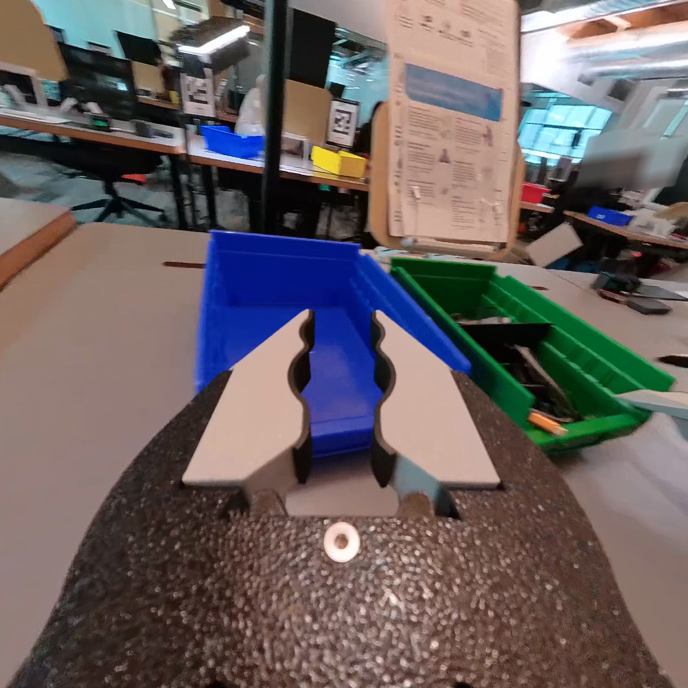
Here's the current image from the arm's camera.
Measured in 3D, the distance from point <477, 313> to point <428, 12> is 19.8 in.
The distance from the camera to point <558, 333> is 15.8 in.
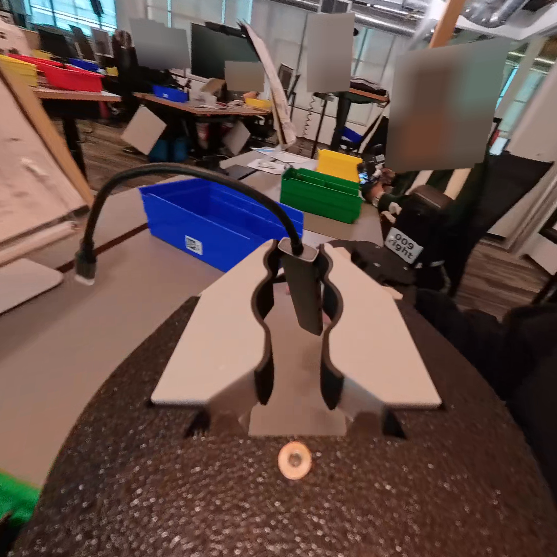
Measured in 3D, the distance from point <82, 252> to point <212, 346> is 6.6 in.
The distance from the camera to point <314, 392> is 14.5 in.
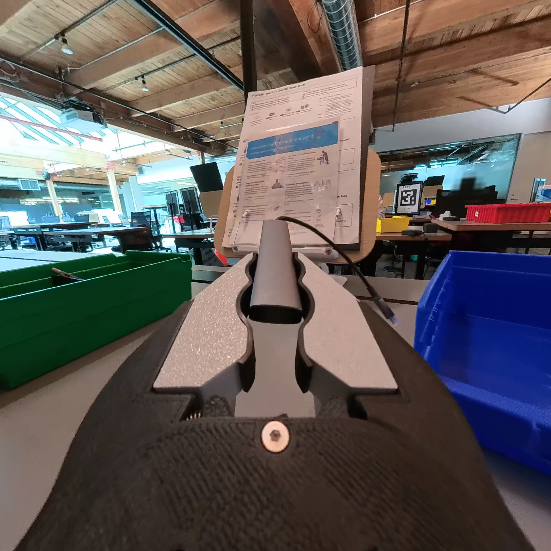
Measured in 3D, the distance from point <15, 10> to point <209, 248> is 133.2 in.
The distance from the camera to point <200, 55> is 125.1 in.
